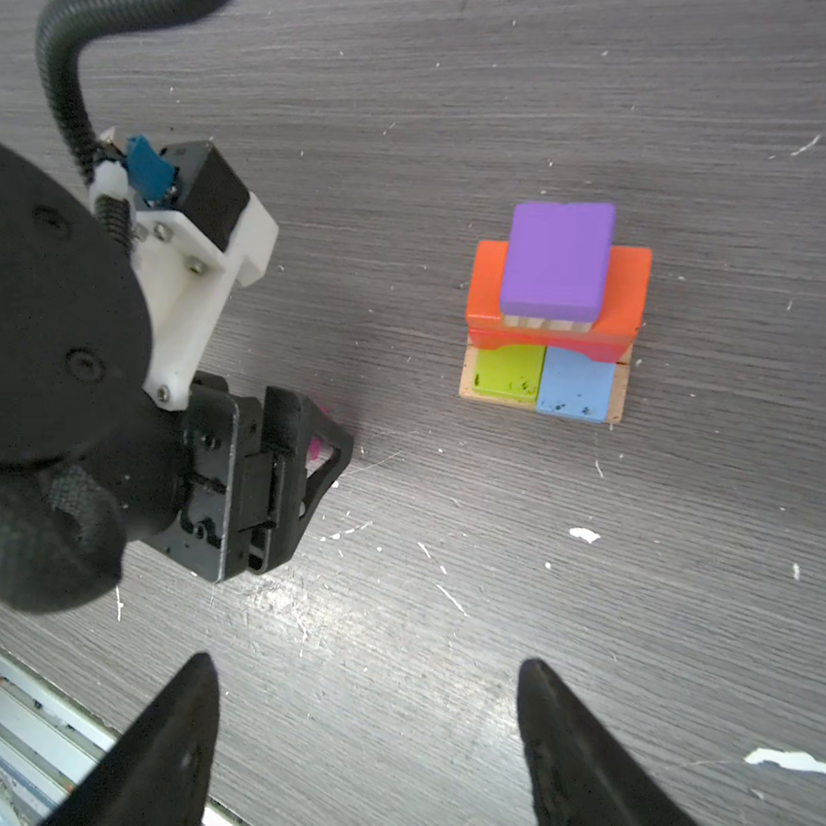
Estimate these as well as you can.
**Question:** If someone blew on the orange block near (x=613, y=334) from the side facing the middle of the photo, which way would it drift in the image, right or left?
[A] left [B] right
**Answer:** B

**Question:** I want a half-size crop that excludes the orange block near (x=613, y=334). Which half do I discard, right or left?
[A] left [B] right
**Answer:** B

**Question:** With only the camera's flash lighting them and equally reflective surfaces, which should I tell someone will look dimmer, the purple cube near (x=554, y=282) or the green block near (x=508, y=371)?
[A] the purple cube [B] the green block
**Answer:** B

